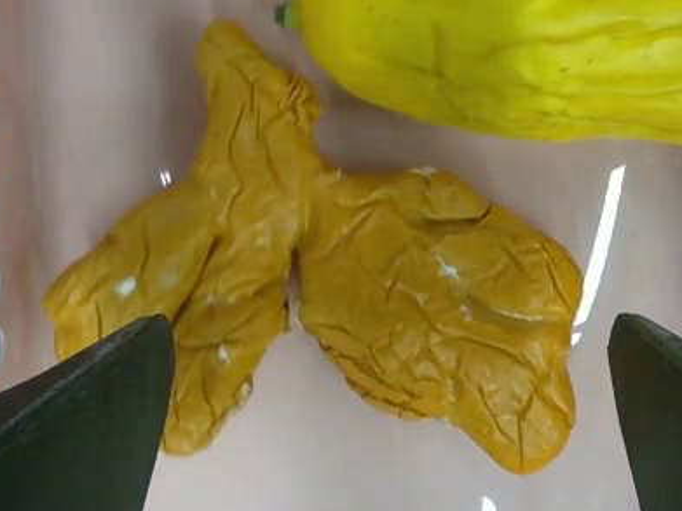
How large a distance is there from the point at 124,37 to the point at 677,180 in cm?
14.2

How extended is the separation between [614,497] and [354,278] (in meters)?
0.108

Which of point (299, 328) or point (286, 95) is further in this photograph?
point (299, 328)

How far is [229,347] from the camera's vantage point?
173 mm

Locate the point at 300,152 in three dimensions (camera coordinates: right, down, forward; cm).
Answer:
(-0.9, -2.3, 17.1)

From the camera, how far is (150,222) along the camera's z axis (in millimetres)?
168

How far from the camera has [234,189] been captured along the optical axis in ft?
0.556

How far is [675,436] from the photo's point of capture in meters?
0.111

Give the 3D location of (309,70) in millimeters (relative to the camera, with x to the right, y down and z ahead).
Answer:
(-7, -45, 182)

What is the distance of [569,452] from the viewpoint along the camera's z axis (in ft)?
0.689

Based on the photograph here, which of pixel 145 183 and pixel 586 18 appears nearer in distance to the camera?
pixel 586 18

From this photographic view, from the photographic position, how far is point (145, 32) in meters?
0.181

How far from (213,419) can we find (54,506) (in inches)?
2.92

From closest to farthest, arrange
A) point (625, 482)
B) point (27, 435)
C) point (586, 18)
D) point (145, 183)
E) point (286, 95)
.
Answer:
point (27, 435)
point (586, 18)
point (286, 95)
point (145, 183)
point (625, 482)

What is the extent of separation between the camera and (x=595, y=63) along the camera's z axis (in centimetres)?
14.0

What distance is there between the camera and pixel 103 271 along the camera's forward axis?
0.549ft

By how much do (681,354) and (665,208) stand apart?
0.087m

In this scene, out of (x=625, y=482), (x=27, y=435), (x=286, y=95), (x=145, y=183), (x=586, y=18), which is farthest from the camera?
(x=625, y=482)

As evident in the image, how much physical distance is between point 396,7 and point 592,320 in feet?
0.340

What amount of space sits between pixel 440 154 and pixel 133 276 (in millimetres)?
78

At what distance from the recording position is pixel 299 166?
0.171m

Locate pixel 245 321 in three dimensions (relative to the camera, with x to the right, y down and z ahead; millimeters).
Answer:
(-21, 15, 175)

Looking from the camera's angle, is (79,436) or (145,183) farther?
(145,183)
